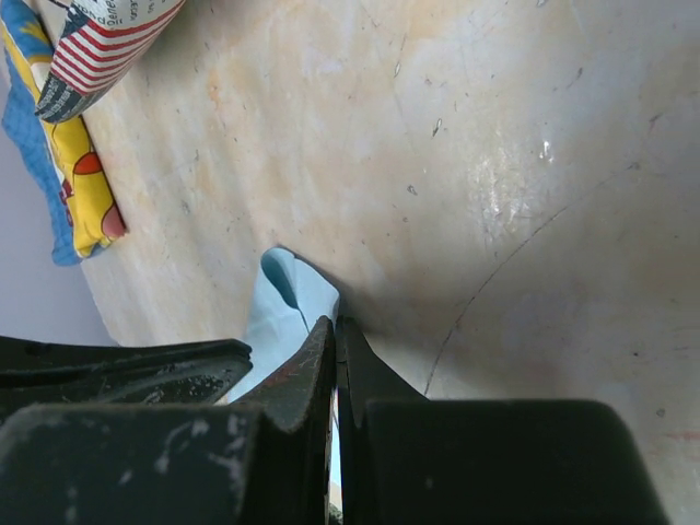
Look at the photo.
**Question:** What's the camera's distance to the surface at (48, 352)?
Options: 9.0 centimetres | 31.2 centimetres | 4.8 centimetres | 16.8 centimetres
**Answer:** 16.8 centimetres

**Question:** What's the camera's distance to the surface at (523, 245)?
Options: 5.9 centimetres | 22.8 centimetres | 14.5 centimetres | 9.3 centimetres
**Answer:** 9.3 centimetres

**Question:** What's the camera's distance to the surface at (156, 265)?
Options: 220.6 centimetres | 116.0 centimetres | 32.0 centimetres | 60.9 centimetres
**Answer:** 32.0 centimetres

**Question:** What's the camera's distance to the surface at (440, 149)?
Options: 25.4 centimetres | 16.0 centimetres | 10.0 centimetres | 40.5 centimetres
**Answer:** 10.0 centimetres

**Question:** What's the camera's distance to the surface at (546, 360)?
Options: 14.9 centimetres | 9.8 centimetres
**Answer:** 9.8 centimetres

